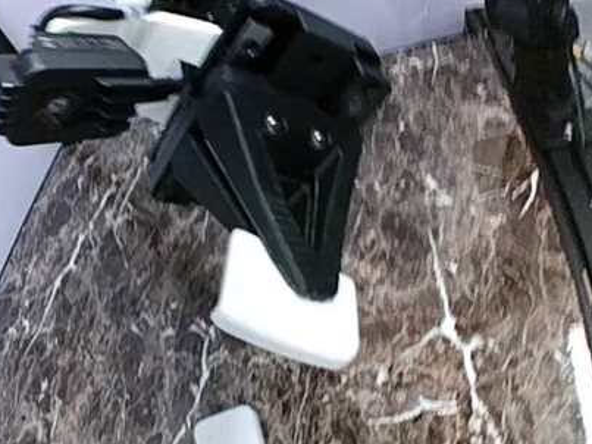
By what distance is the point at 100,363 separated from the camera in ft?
1.581

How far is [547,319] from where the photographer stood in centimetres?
36.6

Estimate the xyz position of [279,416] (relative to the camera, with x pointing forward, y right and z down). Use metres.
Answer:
(0.389, -0.011, 0.158)

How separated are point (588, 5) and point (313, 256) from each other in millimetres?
681

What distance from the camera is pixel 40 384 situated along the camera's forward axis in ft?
1.601

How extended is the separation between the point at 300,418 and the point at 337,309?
0.833ft

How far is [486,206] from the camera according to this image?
1.489 feet

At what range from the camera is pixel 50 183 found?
2.489 feet

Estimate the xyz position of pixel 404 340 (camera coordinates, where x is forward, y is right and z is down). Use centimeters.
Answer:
(39.9, 9.0, 9.5)

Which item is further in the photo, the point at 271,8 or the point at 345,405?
the point at 345,405

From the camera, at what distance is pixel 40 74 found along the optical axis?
13.5 centimetres

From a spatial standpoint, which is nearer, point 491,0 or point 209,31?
point 209,31

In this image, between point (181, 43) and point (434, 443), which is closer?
point (181, 43)

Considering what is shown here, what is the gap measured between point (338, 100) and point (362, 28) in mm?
595

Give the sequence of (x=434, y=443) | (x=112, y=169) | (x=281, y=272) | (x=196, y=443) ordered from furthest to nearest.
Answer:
(x=112, y=169) > (x=196, y=443) > (x=434, y=443) > (x=281, y=272)

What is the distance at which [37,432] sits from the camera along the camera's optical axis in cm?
44.6

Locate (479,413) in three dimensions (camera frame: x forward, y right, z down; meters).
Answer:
(0.339, 0.139, 0.139)

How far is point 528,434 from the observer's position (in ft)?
1.037

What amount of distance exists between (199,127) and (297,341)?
0.288 ft

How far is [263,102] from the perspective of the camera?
17.8 centimetres

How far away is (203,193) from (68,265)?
0.498 metres

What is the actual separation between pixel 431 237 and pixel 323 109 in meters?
0.284

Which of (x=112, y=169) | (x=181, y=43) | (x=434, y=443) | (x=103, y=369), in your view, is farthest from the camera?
(x=112, y=169)
